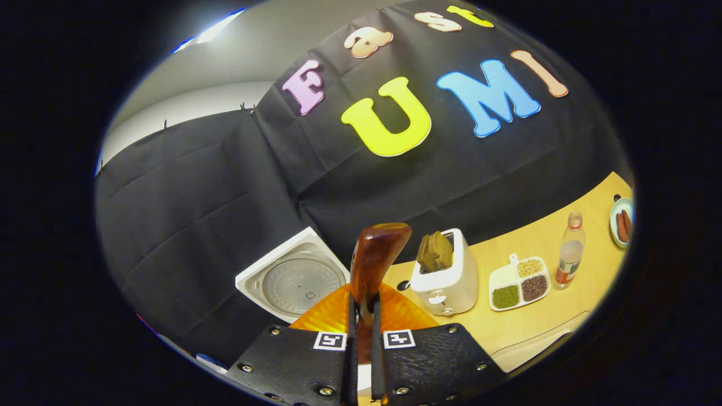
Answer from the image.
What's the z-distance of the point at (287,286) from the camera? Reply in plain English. Looks like 35 centimetres.
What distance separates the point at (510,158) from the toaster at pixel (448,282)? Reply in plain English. I get 59 centimetres.
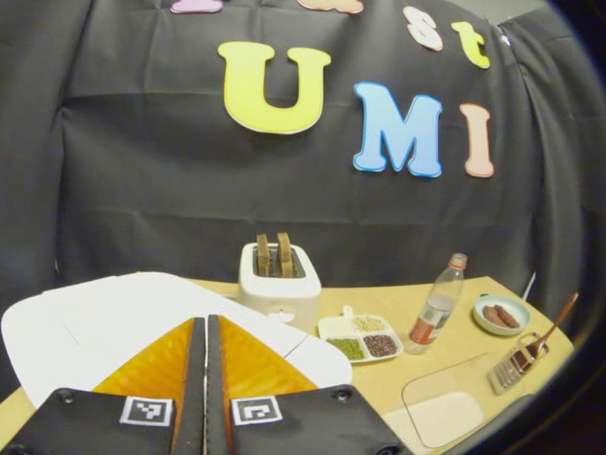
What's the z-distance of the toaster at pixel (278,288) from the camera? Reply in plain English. Looks like 39 centimetres.
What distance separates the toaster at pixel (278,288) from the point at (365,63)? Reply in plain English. I get 87 centimetres.
